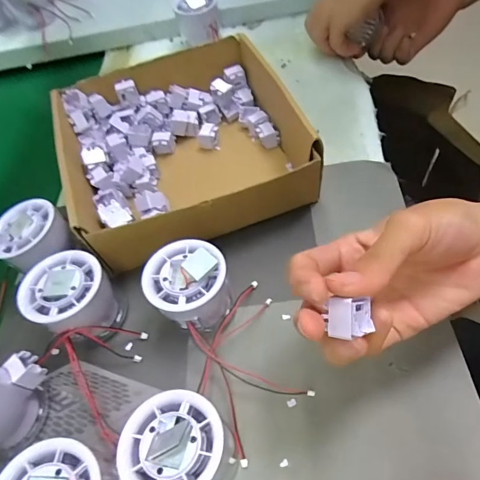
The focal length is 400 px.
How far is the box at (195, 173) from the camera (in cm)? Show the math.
Edges: (67, 219), (317, 132)
Actual size ≈ 25.7 cm
Size in the image = √((317 - 67)² + (219 - 132)²) = 265 px
Depth = focal length × actual size / size in the image = 400 × 25.7 / 265 = 38.8 cm
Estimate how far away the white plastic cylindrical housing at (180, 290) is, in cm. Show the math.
Edges: (185, 239), (185, 328)
Actual size ≈ 6.7 cm
Size in the image = 328 - 239 = 89 px
Depth = focal length × actual size / size in the image = 400 × 6.7 / 89 = 30.1 cm
